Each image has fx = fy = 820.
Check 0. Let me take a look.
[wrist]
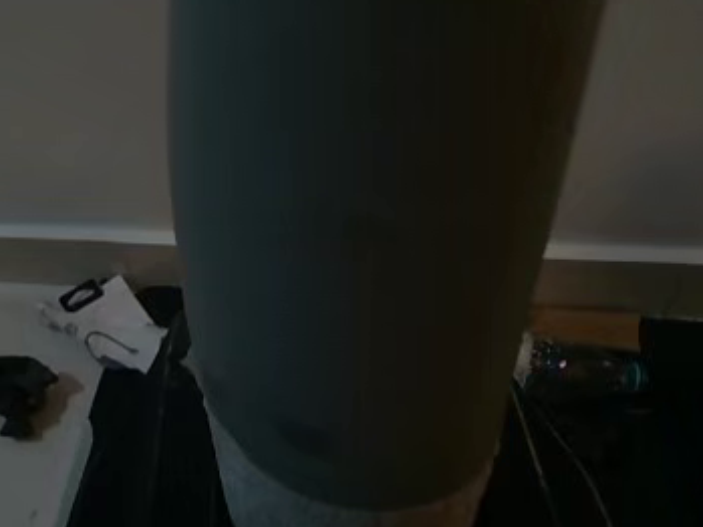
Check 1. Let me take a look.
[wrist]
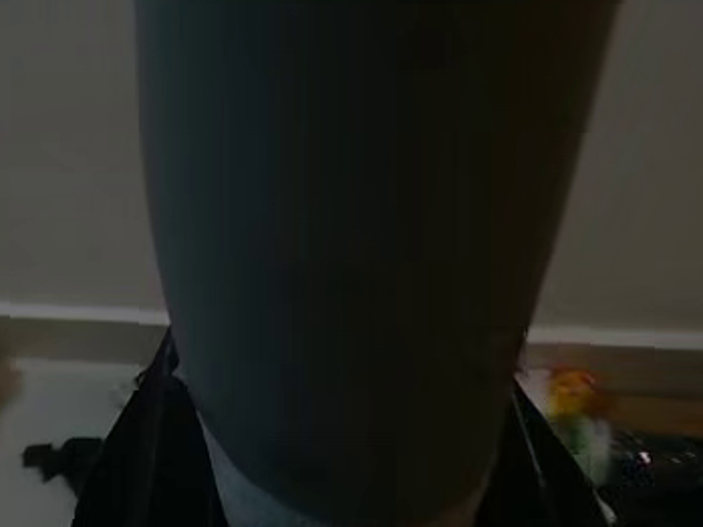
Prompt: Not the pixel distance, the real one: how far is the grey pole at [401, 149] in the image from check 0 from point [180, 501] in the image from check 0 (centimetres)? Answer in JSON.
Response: {"answer_cm": 3.2}

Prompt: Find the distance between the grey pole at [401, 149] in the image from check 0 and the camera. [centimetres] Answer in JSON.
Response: {"answer_cm": 5.4}

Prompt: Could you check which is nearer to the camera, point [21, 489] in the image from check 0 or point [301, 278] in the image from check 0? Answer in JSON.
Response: {"answer": "point [301, 278] in the image from check 0"}

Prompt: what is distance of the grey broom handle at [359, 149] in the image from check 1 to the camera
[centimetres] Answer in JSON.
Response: {"answer_cm": 5.0}

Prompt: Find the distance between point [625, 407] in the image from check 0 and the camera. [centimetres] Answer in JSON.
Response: {"answer_cm": 76.6}

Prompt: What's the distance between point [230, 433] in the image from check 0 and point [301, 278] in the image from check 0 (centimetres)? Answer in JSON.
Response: {"answer_cm": 1.3}

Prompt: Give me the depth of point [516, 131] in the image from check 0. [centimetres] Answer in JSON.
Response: {"answer_cm": 5.5}

